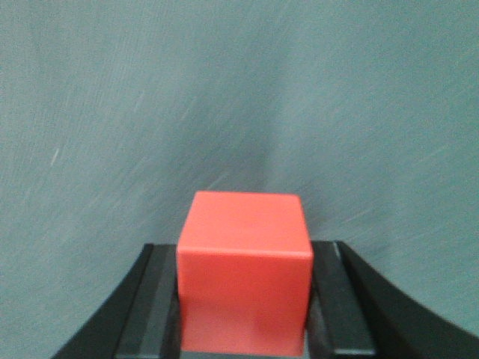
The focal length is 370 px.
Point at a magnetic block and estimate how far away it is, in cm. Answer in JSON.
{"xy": [245, 257], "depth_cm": 9.4}
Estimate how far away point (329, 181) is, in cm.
17.8
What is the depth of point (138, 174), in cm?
17.9
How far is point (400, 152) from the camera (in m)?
0.177
